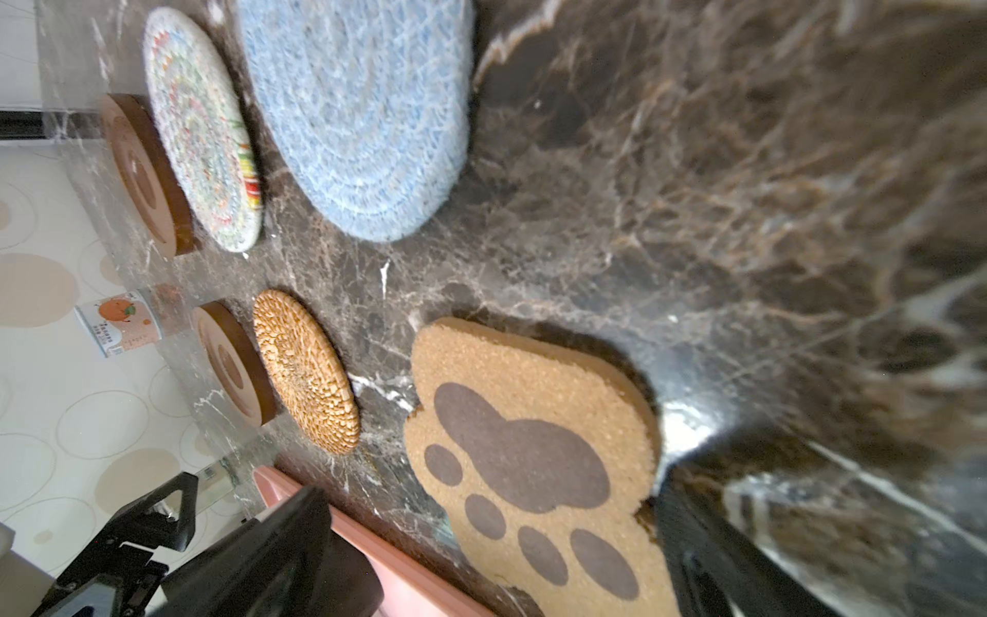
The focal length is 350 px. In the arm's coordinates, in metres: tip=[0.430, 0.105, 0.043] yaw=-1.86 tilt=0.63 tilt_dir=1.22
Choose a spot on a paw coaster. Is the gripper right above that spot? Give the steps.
Paw coaster: at (532, 429)
Spot straight below the gripper: (531, 448)
Gap right in the image ≈ 0.000 m
Gap up in the image ≈ 0.007 m
Image right, in the arm's axes = (cos(yaw), sin(yaw)) = (cos(-1.86), sin(-1.86)) = (-0.285, -0.958)
Image up, in the arm's axes = (-sin(yaw), cos(yaw)) = (0.958, -0.285)
Move = gap right × image right + gap up × image up = 0.000 × (-0.285, -0.958) + 0.007 × (0.958, -0.285) = (0.007, -0.002) m
New position = tip + move = (0.430, 0.105) + (0.007, -0.002) = (0.437, 0.103) m
Distance to move = √(0.007² + (-0.002)²) = 0.007 m
Lined up (within 0.02 m)? 0.007 < 0.02, so yes
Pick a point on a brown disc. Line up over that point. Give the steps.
Brown disc: at (118, 104)
Spot straight below the gripper: (531, 448)
Gap right in the image ≈ -0.311 m
Gap up in the image ≈ 0.103 m
Image right, in the arm's axes = (cos(yaw), sin(yaw)) = (cos(-1.86), sin(-1.86)) = (-0.285, -0.958)
Image up, in the arm's axes = (-sin(yaw), cos(yaw)) = (0.958, -0.285)
Move = gap right × image right + gap up × image up = -0.311 × (-0.285, -0.958) + 0.103 × (0.958, -0.285) = (0.187, 0.269) m
New position = tip + move = (0.430, 0.105) + (0.187, 0.269) = (0.617, 0.374) m
Distance to move = √(0.187² + 0.269²) = 0.328 m
Lined up before the move (within 0.02 m)? 0.328 ≥ 0.02, so no
